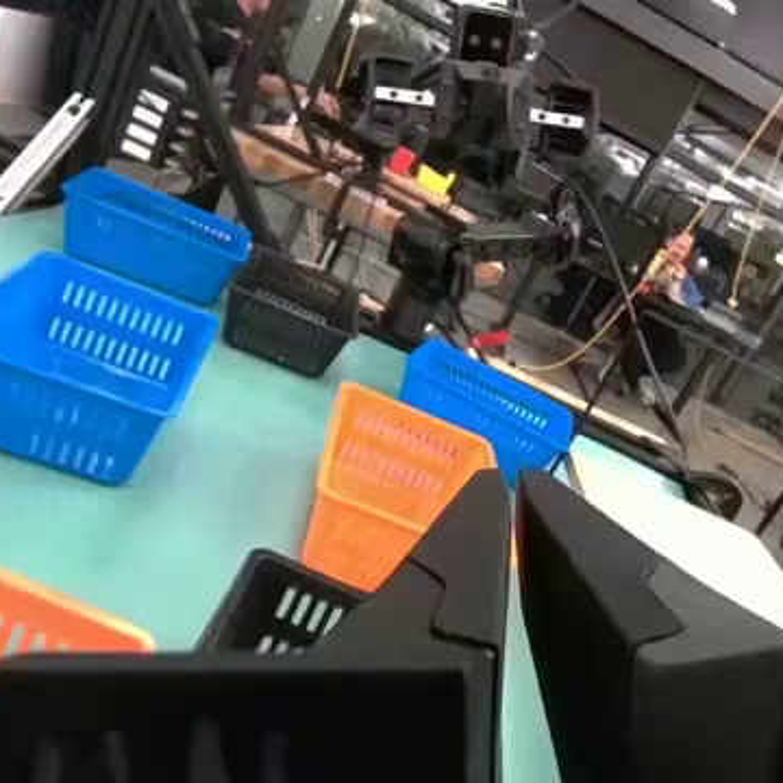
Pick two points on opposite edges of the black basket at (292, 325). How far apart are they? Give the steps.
Actual size: about 9.8 cm
Edges: (231, 291), (351, 338)
Apparent size = sqrt((351 - 231)^2 + (338 - 291)^2) = 129 px
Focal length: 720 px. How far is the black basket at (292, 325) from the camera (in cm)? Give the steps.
Depth = focal length * actual size / apparent size = 720 * 9.8 / 129 = 54.7 cm
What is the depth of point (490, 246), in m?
0.738
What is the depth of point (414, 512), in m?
0.471
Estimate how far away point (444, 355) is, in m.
0.654
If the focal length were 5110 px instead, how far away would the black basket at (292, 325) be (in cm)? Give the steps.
Depth = focal length * actual size / apparent size = 5110 * 9.8 / 129 = 388.2 cm
